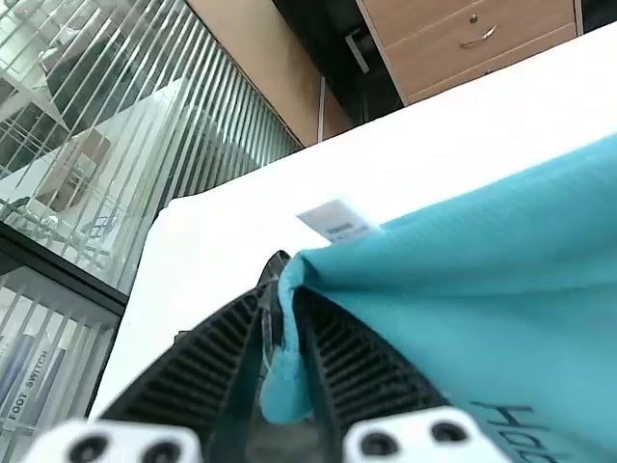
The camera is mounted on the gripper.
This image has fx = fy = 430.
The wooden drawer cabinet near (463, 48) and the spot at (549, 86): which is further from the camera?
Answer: wooden drawer cabinet near (463, 48)
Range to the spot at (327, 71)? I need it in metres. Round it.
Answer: 2.1
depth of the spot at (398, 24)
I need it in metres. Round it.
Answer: 1.3
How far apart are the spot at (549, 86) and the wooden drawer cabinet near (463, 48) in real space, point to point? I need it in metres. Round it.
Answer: 1.0
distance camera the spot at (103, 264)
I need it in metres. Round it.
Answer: 0.8
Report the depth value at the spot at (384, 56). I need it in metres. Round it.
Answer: 1.4
